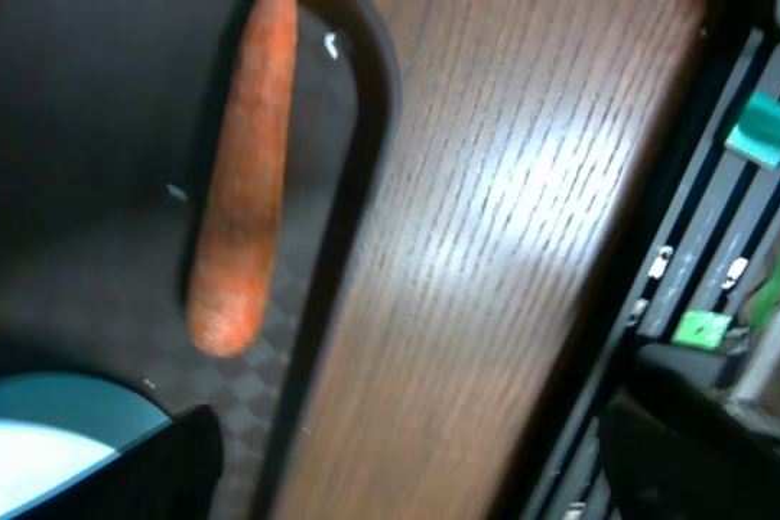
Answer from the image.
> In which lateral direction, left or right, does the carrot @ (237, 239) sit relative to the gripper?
Left.
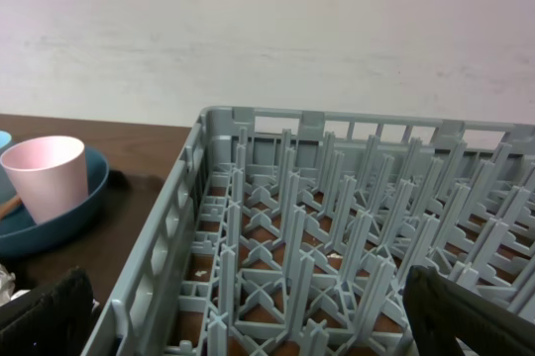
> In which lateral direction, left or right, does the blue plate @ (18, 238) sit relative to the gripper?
Left.
